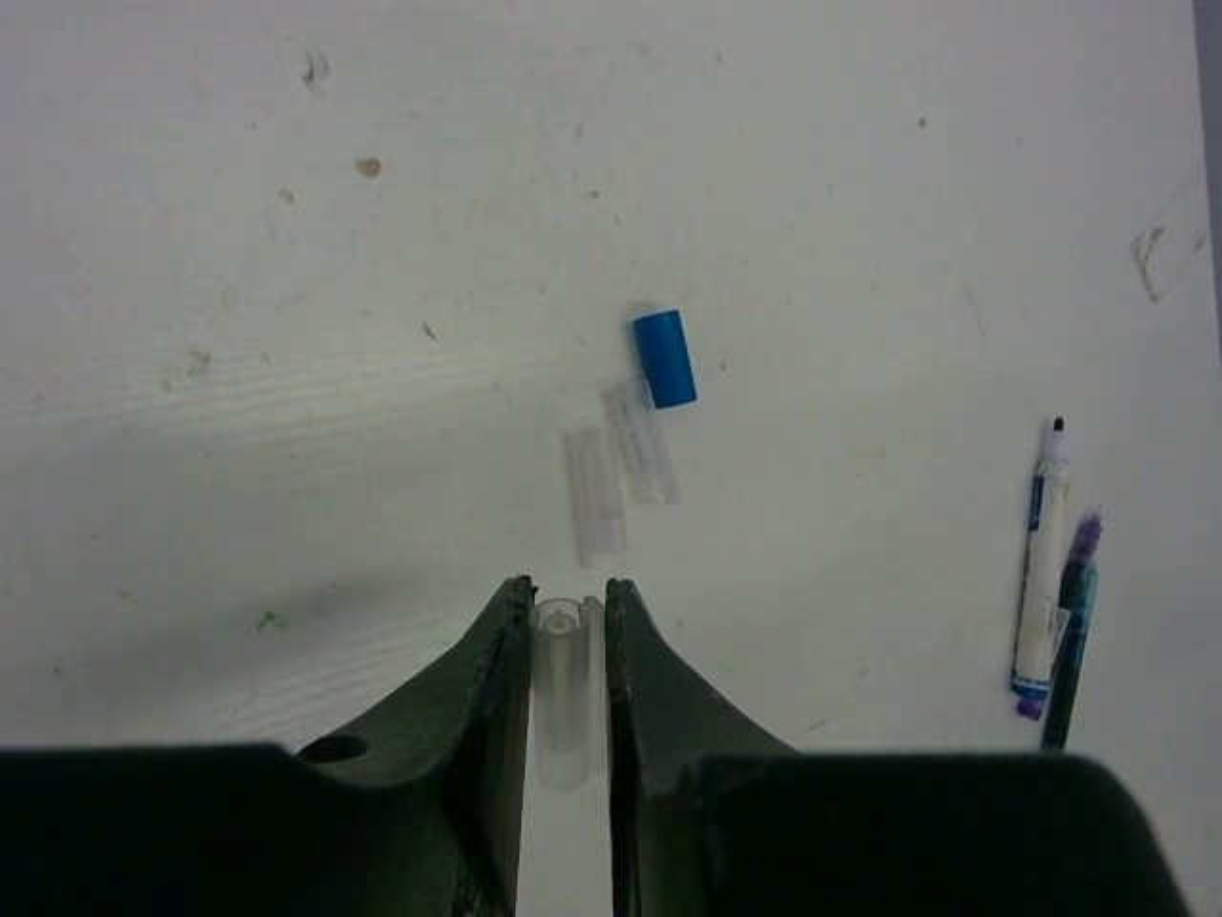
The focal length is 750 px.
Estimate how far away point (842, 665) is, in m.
0.302
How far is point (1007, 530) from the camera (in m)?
0.359
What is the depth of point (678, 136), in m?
0.257
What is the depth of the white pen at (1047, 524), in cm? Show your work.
True size ≈ 14.7 cm
Edge pixels: (1028, 715), (1059, 418)
Size in the image = √((1059 − 1028)² + (715 − 418)²) = 299 px
Depth = focal length × true size / size in the image = 750 × 14.7 / 299 = 36.9 cm
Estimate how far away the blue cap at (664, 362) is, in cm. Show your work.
True size ≈ 3.0 cm
Edge pixels: (654, 313), (674, 405)
Size in the image = √((674 − 654)² + (405 − 313)²) = 94 px
Depth = focal length × true size / size in the image = 750 × 3.0 / 94 = 23.9 cm
